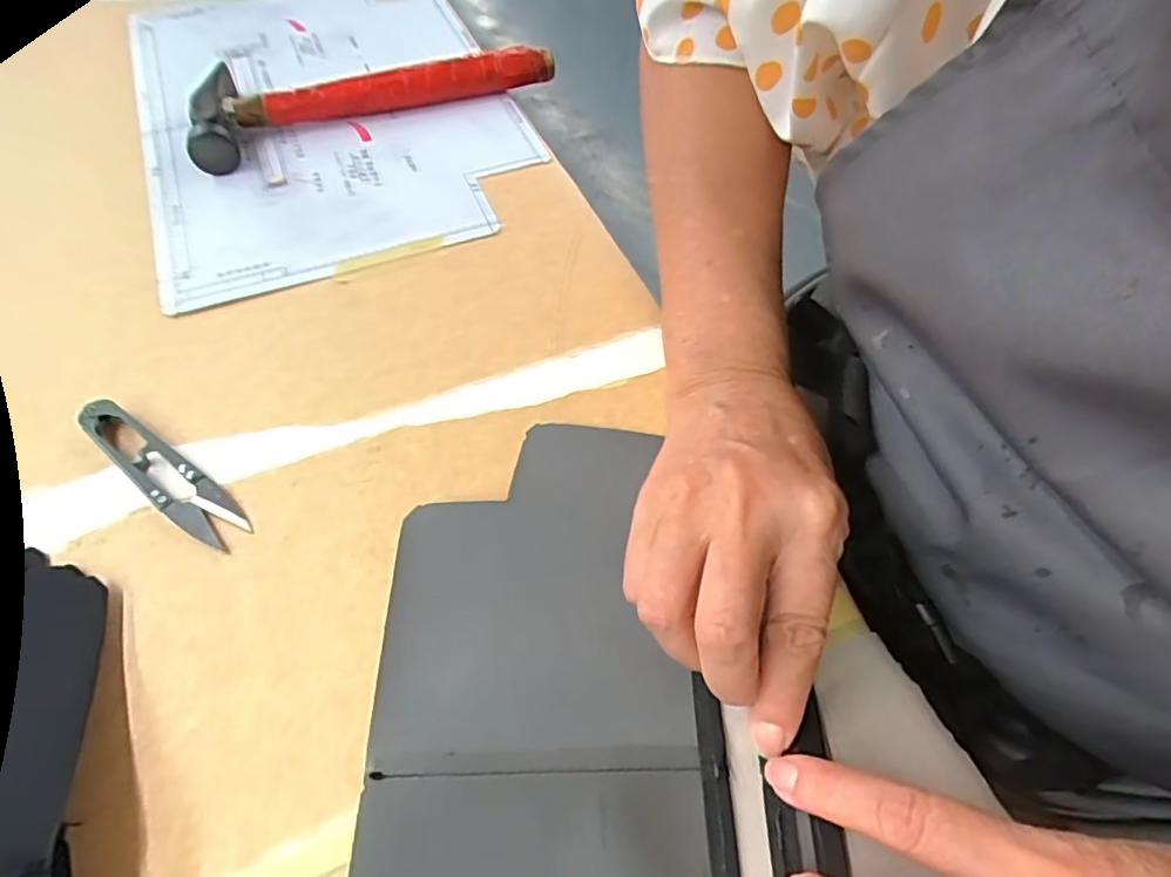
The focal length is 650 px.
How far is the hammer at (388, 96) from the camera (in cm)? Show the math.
Edge pixels: (188, 155), (548, 52)
Actual size parallel to the image plane: about 26.5 cm
Size in the image = sqrt((548 - 188)^2 + (155 - 52)^2) = 374 px
Distance = focal length * actual size / size in the image = 650 * 26.5 / 374 = 46.1 cm
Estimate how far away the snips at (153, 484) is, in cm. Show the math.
Edge pixels: (88, 403), (249, 533)
Actual size parallel to the image plane: about 9.3 cm
Size in the image = sqrt((249 - 88)^2 + (533 - 403)^2) = 207 px
Distance = focal length * actual size / size in the image = 650 * 9.3 / 207 = 29.2 cm
